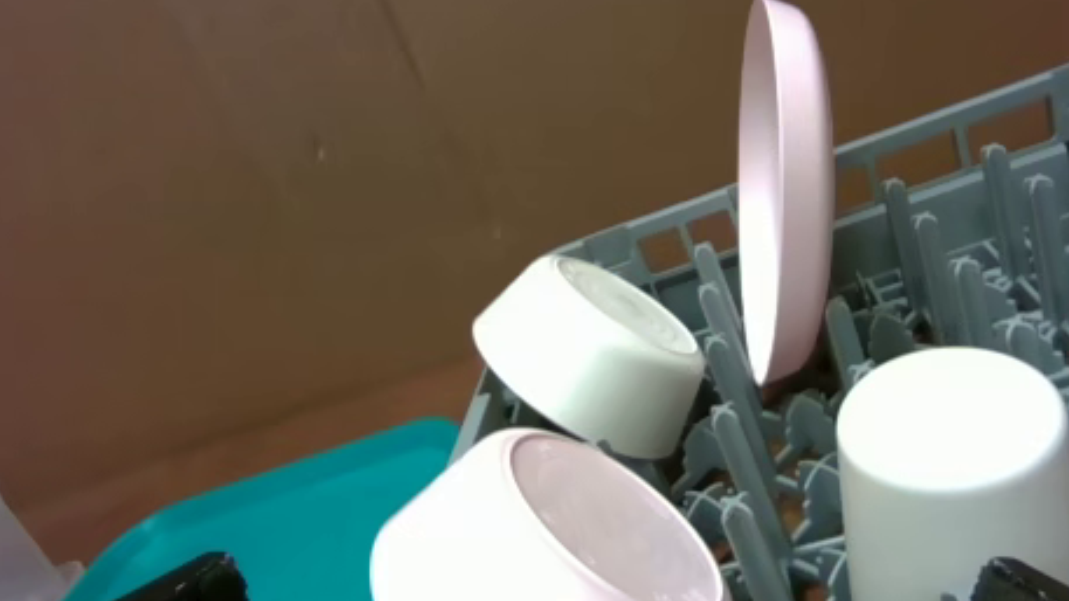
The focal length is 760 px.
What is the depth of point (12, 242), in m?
0.636
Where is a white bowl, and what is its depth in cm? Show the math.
Position in the image: (590, 349)
Edges: (500, 298), (688, 411)
Size in pixels = √((688 − 500)² + (411 − 298)²) = 219 px
Actual size ≈ 10.2 cm
Depth = focal length × actual size ÷ size in pixels = 760 × 10.2 ÷ 219 = 35.4 cm
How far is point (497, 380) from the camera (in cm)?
36.2
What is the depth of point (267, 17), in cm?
54.4
